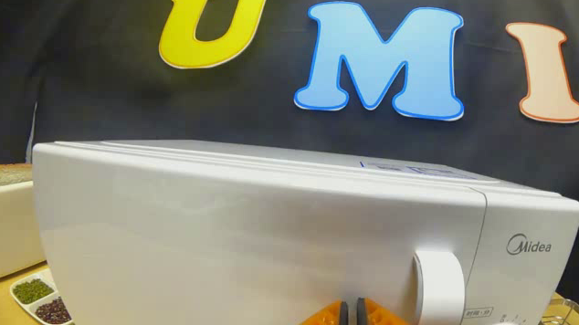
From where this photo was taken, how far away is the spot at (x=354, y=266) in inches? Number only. 5
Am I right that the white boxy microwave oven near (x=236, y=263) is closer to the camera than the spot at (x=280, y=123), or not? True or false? true
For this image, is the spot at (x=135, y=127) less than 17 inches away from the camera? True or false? false
